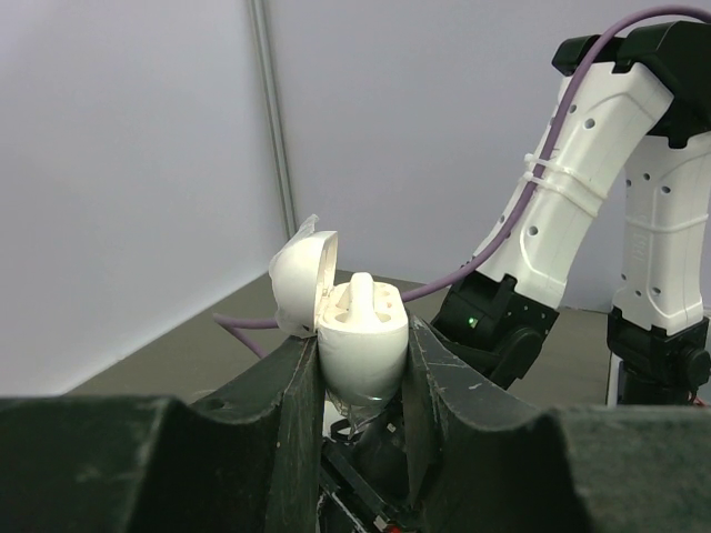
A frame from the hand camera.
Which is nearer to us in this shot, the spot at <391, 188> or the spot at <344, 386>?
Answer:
The spot at <344, 386>, it seems.
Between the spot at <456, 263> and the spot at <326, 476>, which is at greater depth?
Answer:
I'd go with the spot at <456, 263>.
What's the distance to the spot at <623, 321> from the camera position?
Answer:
It's roughly 46.0 centimeters from the lens.
